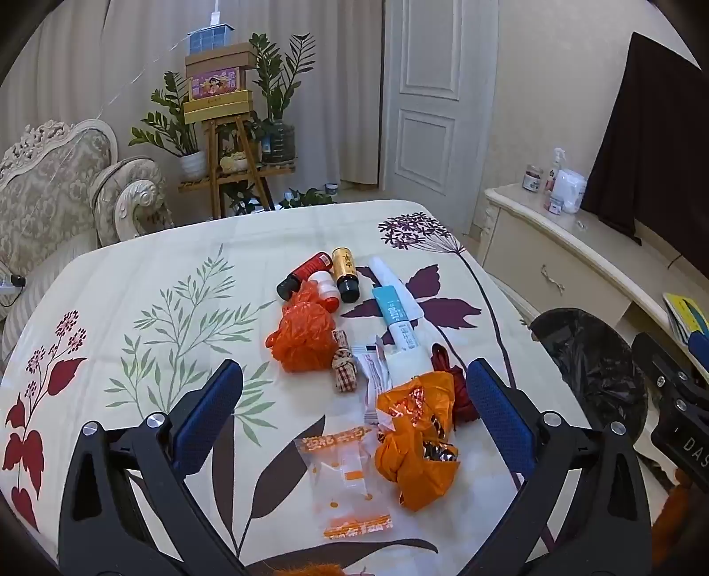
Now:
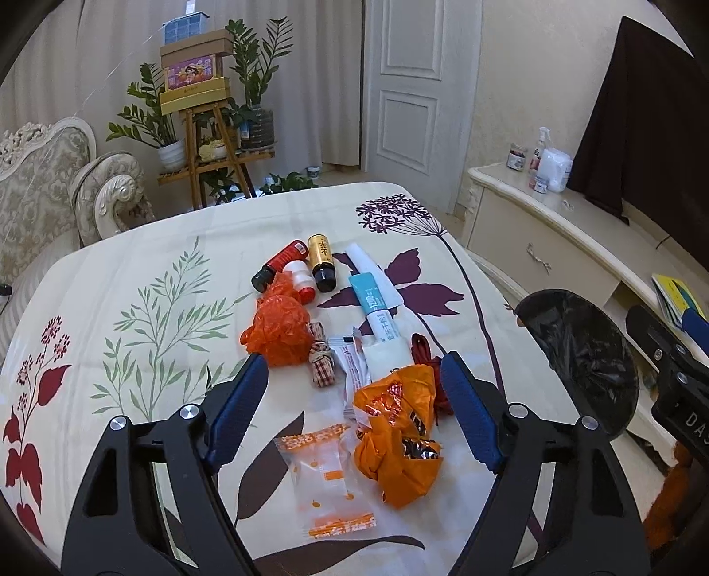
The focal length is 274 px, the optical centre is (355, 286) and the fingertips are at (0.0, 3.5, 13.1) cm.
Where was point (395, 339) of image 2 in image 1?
[416, 348]
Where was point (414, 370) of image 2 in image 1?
[435, 376]
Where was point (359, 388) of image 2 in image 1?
[381, 392]
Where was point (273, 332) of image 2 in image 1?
[299, 337]
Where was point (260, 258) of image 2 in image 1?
[285, 268]
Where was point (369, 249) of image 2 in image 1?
[391, 263]
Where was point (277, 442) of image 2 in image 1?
[297, 443]
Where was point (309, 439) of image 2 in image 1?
[330, 441]
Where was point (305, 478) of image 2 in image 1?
[324, 478]
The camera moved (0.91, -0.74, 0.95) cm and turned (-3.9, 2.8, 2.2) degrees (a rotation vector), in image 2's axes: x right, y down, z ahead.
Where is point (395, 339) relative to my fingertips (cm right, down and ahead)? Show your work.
Same point in image 1: (416, 348)
Lens distortion: too large to triangulate
Estimated depth ~ 20.2 cm
Right of the camera = (x - centre x) * depth / focal length = (395 - 355) * 20.2 / 274 = 2.9 cm
Down from the camera = (y - centre y) * depth / focal length = (339 - 286) * 20.2 / 274 = 3.9 cm
From the fingertips = (right, down, depth) - fingertips = (2.9, 3.9, 20.2) - (0.0, 3.5, 13.1) = (2.9, 0.4, 7.1) cm
Is that point where the fingertips would close? no
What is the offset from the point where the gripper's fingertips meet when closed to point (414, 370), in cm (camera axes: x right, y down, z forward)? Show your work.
Same point in image 1: (435, 376)
Lens distortion: too large to triangulate
Estimated depth ~ 16.7 cm
Right of the camera ~ 3.8 cm
Down from the camera ~ 5.4 cm
From the fingertips = (right, down, depth) - fingertips = (3.8, 5.4, 16.7) - (0.0, 3.5, 13.1) = (3.8, 1.9, 3.6) cm
Is that point where the fingertips would close? no
